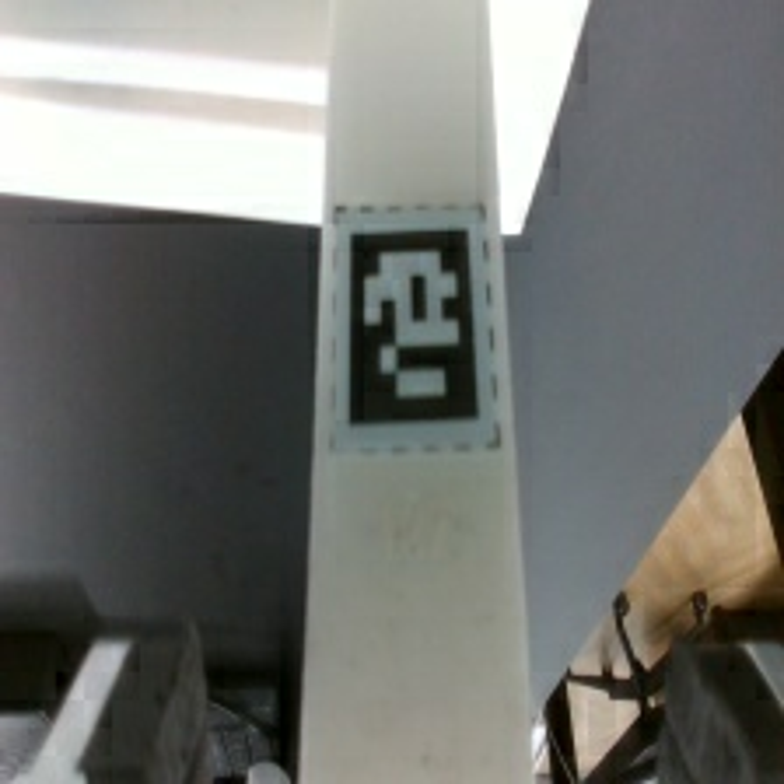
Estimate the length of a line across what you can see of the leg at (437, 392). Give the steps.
Actual span ≈ 3.2 cm
Edges: (316, 392), (509, 392)
Apparent span = 509 − 316 = 193 px
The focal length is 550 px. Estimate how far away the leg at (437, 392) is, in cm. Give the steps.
Distance from the camera = focal length × actual span ÷ apparent span = 550 × 3.2 ÷ 193 = 9.1 cm
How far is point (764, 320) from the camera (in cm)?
26.1
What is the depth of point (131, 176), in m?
0.159
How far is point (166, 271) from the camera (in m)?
0.218
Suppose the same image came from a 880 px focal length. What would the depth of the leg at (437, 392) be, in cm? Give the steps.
Distance from the camera = focal length × actual span ÷ apparent span = 880 × 3.2 ÷ 193 = 14.6 cm
